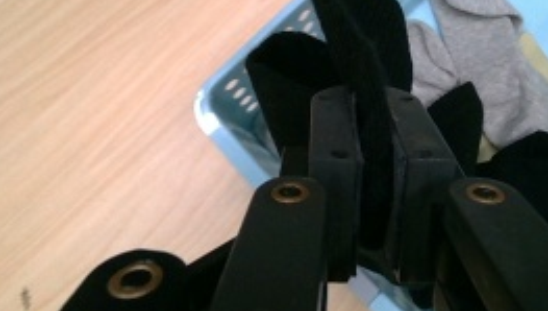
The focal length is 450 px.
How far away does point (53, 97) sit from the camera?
36.9 centimetres

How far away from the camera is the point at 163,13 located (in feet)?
1.19

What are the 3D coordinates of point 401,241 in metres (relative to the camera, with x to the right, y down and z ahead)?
(0.025, 0.017, 0.087)

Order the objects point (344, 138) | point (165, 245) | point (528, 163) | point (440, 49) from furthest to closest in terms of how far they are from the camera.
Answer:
point (165, 245), point (440, 49), point (528, 163), point (344, 138)

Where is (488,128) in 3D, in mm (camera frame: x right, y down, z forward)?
(146, -18, 291)

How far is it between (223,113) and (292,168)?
0.619ft

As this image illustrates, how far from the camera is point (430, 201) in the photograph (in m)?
0.08

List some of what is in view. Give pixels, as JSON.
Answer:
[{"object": "limp black fabric sock", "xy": [355, 11]}]

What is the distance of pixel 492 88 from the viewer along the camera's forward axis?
0.29 m

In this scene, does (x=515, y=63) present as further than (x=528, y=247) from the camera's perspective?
Yes

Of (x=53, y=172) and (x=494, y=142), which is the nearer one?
(x=494, y=142)

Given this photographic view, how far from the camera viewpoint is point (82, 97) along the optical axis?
1.197 feet

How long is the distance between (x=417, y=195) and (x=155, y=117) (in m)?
0.29

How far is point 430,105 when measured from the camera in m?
0.29

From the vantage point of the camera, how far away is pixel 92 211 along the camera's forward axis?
35.0 centimetres

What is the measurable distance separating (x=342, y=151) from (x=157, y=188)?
0.28 metres

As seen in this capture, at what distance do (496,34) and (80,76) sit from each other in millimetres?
313

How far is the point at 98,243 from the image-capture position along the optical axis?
34.5cm
